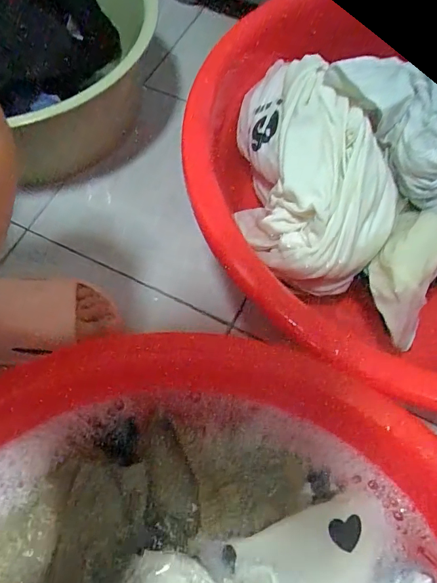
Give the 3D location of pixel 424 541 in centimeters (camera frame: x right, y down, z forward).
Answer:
(15.0, 18.2, 30.0)

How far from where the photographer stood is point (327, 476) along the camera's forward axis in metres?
0.315

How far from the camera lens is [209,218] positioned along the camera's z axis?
0.362 metres

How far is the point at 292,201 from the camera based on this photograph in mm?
374

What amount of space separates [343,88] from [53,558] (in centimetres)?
45.3

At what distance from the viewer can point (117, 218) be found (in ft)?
1.840

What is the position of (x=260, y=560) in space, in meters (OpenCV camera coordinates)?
(0.030, 0.193, 0.296)

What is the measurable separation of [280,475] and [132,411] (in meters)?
0.128

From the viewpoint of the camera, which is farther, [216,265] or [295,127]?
[216,265]

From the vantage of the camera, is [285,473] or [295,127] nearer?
[285,473]

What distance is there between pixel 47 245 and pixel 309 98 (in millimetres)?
358

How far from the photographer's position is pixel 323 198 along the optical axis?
1.135 ft

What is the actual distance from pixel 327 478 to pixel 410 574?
0.081 metres

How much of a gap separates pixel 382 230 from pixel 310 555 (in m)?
0.271

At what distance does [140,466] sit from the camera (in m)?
0.325

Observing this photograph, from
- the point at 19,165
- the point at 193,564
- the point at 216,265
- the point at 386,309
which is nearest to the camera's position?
the point at 19,165

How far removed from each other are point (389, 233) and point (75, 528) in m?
0.361

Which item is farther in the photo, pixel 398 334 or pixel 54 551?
pixel 398 334

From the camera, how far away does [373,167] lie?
35.8cm

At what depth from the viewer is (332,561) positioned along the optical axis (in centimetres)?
28.8

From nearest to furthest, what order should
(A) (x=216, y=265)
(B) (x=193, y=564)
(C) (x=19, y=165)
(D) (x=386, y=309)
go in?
(C) (x=19, y=165), (B) (x=193, y=564), (D) (x=386, y=309), (A) (x=216, y=265)

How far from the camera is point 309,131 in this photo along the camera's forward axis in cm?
37.1

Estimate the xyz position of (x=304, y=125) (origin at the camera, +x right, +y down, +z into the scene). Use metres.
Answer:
(0.078, -0.151, 0.374)
